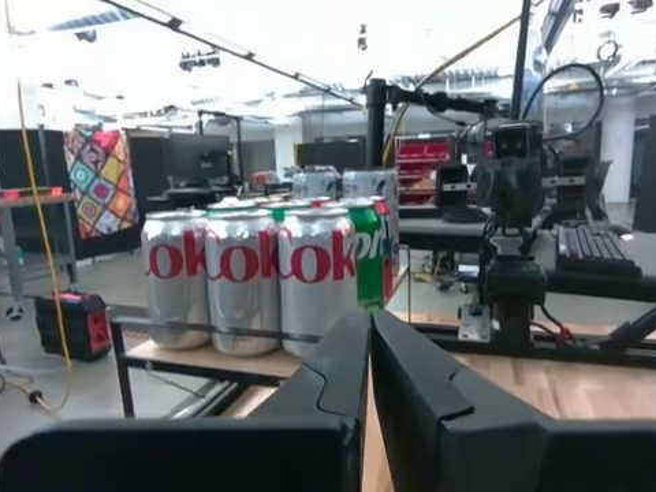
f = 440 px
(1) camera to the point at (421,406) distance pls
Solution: around 0.06 meters
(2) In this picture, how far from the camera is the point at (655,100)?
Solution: around 4.51 meters
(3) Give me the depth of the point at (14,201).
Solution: around 3.41 meters
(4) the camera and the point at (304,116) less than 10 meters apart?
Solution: yes
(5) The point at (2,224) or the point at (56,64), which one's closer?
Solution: the point at (2,224)
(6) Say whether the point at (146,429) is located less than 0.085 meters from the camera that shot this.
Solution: yes
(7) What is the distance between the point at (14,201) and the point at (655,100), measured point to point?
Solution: around 6.01 meters
